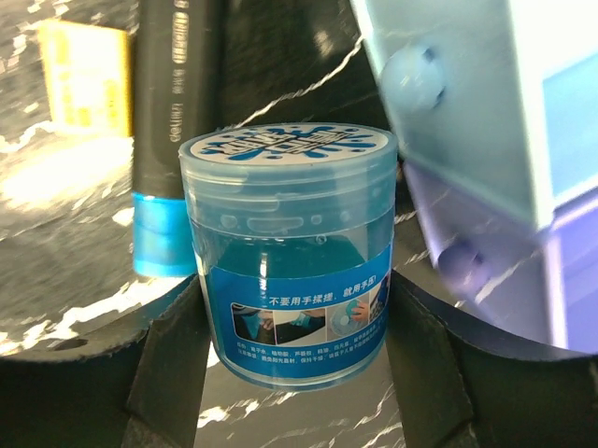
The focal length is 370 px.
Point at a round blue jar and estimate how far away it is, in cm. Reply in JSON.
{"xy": [291, 201], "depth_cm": 8.5}
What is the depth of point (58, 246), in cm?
14.2
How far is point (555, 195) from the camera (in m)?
0.181
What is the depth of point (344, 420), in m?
0.223
